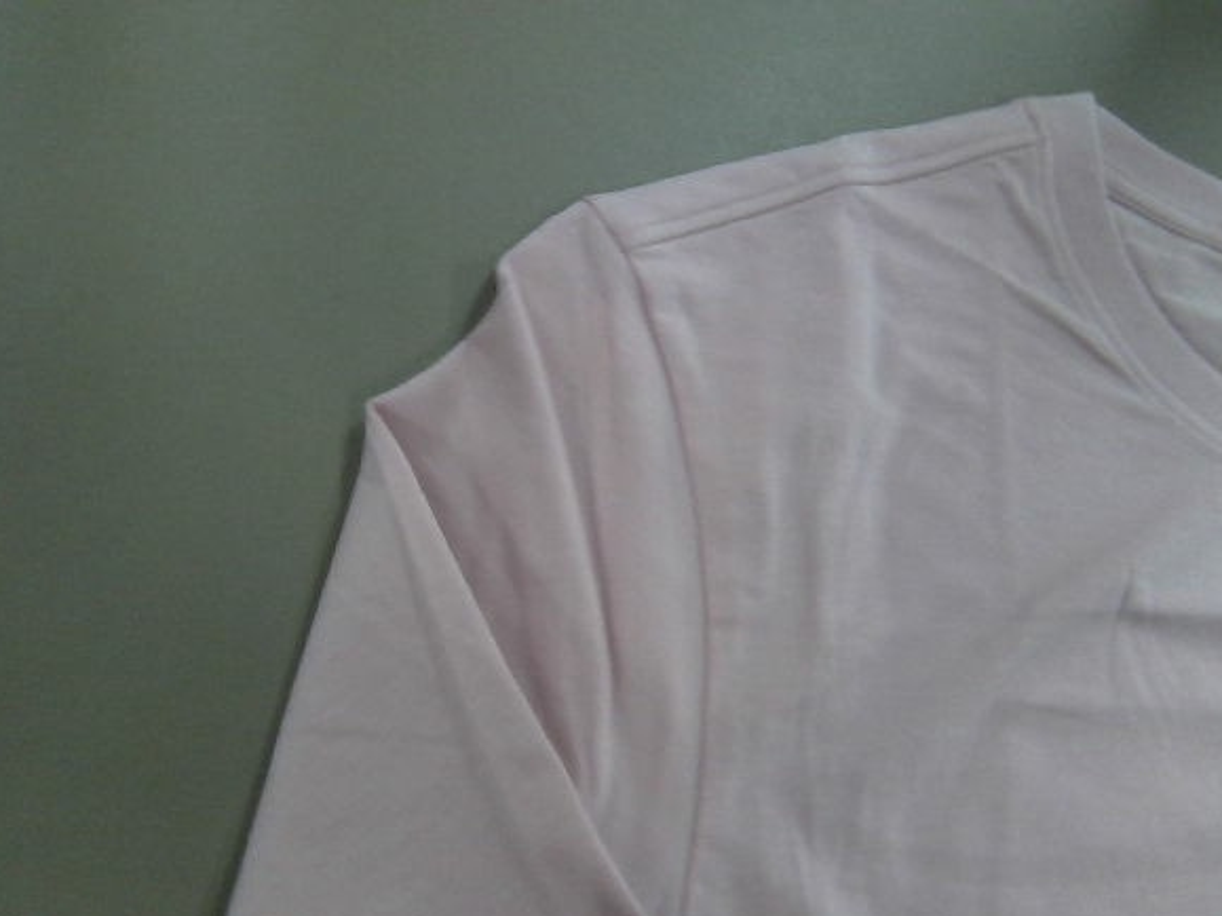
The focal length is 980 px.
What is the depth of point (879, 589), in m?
0.23
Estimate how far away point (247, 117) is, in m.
0.22
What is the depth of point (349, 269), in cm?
21.4
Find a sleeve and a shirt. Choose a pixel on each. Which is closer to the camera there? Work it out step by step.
Sleeve: pixel (473, 828), depth ≈ 19.4 cm
Shirt: pixel (792, 634), depth ≈ 21.9 cm
Depths: 19.4 < 21.9
Closer to the camera: sleeve
